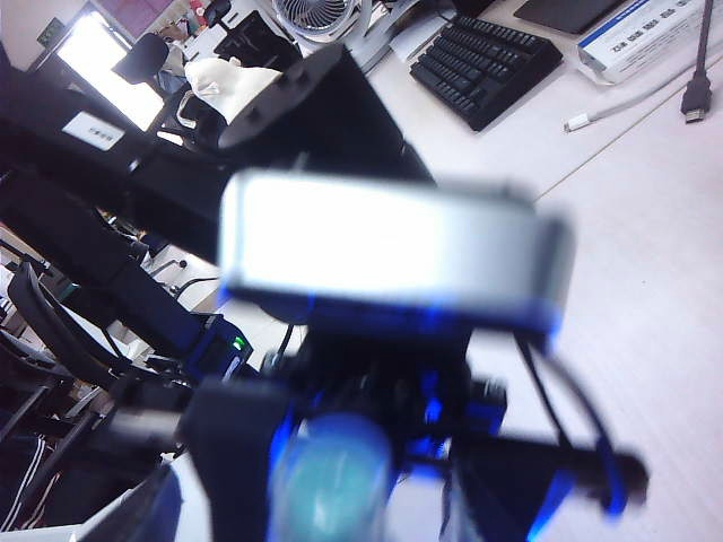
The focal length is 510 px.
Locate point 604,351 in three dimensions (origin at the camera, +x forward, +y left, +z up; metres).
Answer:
(0.352, -0.162, -0.056)

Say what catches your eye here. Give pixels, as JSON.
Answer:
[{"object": "blurred lid", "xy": [327, 474]}]

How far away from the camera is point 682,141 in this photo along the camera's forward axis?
1.404 ft

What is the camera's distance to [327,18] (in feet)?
3.831

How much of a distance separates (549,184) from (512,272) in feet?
1.445

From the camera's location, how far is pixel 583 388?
0.343 meters

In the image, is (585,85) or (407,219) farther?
(585,85)

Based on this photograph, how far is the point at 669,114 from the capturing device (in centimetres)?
45.8

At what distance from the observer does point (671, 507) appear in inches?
10.56

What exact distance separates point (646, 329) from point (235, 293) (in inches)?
12.57

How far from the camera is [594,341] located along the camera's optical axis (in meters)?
0.362

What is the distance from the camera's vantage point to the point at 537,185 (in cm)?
51.9

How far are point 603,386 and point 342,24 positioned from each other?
1.071m

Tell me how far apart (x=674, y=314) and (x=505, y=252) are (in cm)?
29.2

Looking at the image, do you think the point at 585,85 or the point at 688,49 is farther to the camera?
the point at 585,85

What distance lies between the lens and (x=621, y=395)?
325mm

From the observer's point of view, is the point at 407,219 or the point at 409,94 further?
the point at 409,94

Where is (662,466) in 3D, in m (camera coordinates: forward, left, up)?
(0.284, -0.162, -0.109)
